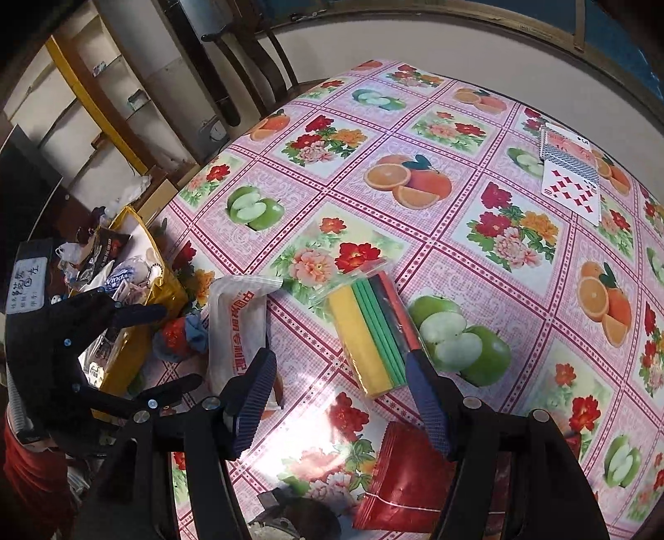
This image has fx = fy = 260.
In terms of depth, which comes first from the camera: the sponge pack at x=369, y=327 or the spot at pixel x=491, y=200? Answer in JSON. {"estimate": "sponge pack at x=369, y=327"}
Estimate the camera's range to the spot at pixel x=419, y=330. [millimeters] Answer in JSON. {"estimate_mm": 172}
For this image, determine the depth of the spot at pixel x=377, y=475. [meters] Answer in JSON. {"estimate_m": 0.126}
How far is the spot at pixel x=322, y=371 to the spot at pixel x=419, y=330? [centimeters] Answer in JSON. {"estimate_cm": 7.5}
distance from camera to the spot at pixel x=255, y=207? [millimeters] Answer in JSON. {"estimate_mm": 259}
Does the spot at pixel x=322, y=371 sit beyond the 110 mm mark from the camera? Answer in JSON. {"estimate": true}
